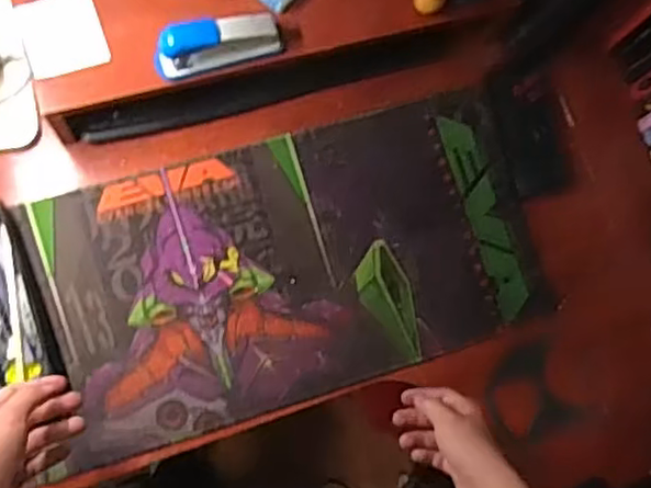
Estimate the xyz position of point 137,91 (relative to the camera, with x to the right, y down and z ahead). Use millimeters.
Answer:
(-193, -155, 743)

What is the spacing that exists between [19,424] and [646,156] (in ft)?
2.492

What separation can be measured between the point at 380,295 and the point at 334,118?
0.218 m

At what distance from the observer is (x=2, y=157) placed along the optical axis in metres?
0.778

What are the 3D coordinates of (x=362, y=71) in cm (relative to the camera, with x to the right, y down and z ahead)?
(4.3, -20.1, 87.2)

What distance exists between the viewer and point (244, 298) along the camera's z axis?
797 mm

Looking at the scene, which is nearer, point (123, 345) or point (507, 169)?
point (123, 345)

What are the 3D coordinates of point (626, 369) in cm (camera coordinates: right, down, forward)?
(36.4, 15.3, 86.7)

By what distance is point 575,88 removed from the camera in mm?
893

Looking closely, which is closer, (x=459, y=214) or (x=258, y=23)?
(x=258, y=23)

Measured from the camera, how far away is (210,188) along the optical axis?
2.676 feet

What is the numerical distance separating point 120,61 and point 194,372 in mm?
332

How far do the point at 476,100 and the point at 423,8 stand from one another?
0.151 m

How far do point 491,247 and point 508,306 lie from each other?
0.239ft

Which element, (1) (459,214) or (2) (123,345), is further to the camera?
(1) (459,214)

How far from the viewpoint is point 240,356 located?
0.782 metres

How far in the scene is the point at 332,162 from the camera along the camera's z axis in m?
0.857

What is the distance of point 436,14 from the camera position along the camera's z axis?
80.8cm

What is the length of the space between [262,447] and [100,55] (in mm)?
956

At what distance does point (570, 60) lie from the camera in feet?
2.916

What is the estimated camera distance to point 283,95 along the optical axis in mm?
860
